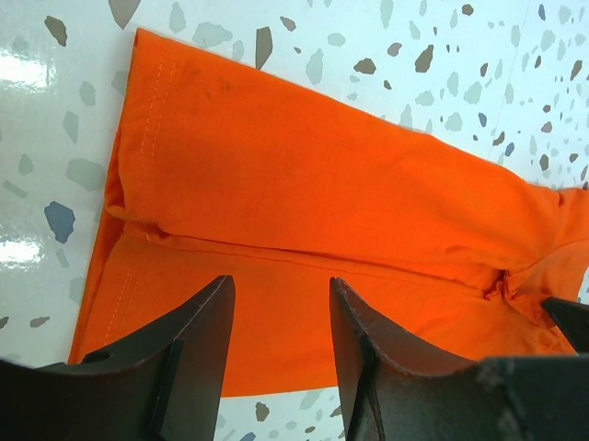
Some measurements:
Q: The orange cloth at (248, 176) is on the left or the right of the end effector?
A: Easy: left.
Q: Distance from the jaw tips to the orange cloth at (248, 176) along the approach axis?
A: 8.9 cm along the approach axis.
